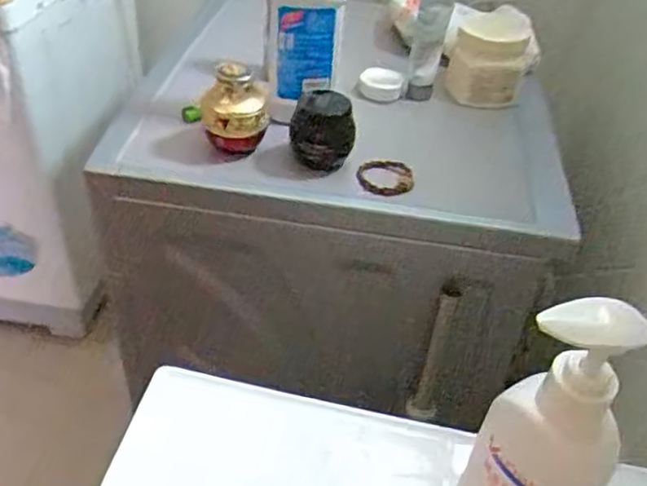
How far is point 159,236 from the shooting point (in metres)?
0.735

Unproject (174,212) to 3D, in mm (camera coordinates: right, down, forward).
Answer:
(-159, -33, 700)

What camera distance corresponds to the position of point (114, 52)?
124.2 cm

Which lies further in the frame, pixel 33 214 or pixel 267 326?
pixel 33 214

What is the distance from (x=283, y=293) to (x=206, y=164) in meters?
0.176

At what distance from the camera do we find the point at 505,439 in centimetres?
39.8

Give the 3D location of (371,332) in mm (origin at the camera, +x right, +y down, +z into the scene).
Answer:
(57, 107, 781)

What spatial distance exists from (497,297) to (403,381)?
0.558ft

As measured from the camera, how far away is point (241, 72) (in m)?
0.667

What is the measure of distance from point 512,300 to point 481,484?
32.7 cm

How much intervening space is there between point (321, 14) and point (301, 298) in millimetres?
320

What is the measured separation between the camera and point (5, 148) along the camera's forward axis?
1130 mm

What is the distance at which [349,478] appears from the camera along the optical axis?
52.8cm

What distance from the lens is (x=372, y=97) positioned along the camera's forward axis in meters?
0.862

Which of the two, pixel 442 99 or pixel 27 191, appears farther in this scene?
pixel 27 191

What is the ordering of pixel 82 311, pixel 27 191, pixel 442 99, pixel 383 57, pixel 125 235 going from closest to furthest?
pixel 125 235 → pixel 442 99 → pixel 383 57 → pixel 27 191 → pixel 82 311

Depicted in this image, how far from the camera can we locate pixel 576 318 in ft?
1.097

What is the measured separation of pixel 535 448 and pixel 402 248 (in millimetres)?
335

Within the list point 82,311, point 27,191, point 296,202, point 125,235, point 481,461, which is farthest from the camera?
point 82,311

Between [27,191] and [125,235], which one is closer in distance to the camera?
[125,235]

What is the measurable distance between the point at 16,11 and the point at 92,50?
17.6cm

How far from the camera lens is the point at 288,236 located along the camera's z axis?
704mm

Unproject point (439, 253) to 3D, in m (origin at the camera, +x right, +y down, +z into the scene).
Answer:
(0.123, 0.011, 0.689)
